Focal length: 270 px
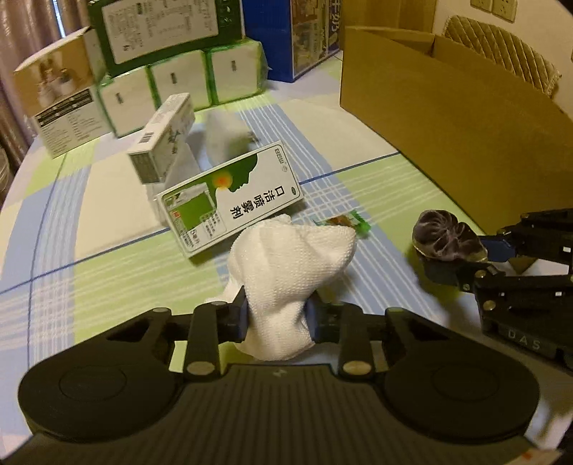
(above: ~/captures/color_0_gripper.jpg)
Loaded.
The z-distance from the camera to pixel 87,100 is 30 cm.
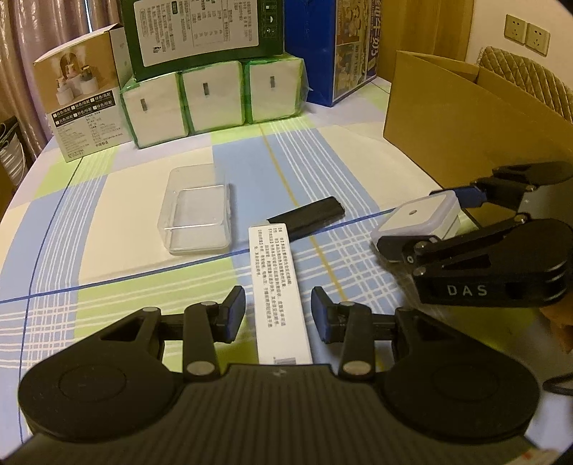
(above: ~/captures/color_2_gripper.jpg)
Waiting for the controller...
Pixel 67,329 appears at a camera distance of 16 cm.
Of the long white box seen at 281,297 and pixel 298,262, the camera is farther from pixel 298,262.
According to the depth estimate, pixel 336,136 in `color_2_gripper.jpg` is 34 cm from the camera.
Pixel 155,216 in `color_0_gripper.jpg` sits 25 cm from the camera.
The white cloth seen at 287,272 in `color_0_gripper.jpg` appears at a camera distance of 12 cm.
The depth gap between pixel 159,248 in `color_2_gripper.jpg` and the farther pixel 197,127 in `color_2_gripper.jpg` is 13 cm.
